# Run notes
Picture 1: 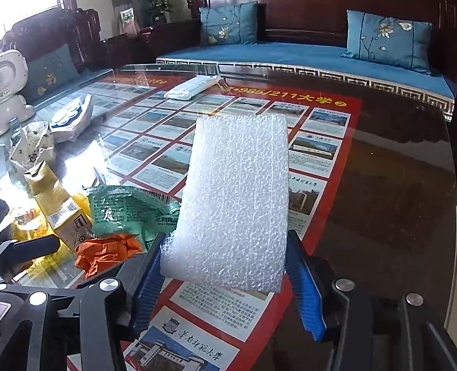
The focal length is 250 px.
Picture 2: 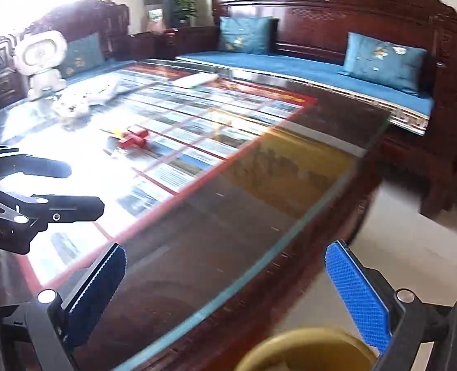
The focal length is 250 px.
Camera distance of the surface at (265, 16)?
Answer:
65.0 inches
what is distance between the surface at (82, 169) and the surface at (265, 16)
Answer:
74.9 inches
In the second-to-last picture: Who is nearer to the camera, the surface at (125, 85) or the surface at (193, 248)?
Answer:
the surface at (193, 248)
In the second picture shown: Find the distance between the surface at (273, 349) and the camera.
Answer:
15.5 inches
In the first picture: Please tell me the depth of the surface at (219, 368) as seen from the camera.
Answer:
5.7 inches
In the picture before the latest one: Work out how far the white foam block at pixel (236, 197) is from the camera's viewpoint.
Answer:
4.4 inches
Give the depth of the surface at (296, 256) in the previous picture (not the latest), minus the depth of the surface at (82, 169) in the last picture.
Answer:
-11.3 inches
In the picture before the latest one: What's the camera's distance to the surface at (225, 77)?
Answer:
26.2 inches
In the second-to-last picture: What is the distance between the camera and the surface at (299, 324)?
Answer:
6.5 inches
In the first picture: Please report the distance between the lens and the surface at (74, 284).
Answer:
8.0 inches
